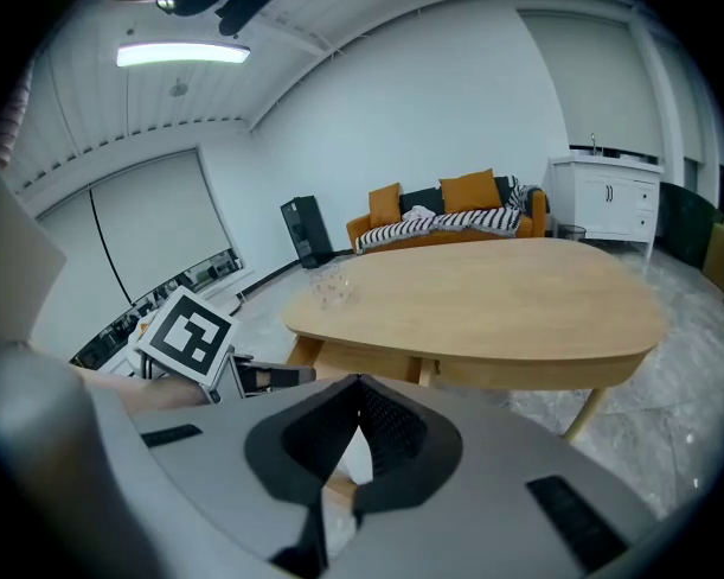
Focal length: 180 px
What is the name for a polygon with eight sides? A polygon with eight sides is called an octagon.
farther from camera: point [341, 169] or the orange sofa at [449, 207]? point [341, 169]
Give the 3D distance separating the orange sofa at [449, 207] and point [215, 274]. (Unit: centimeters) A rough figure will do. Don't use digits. three hundred twenty-four centimetres
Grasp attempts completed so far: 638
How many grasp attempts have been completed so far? 638 grasp attempts
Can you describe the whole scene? A wrist or hand-held camera looks past a dark gripper toward a light wooden table with rounded corners. Behind it, a couch with cushions and a striped throw stands against a white wall, with a white cabinet to its right. On the left, a square black-and-white marker is attached to another device near an arm.
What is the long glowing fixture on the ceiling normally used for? It is normally used to light up the room.
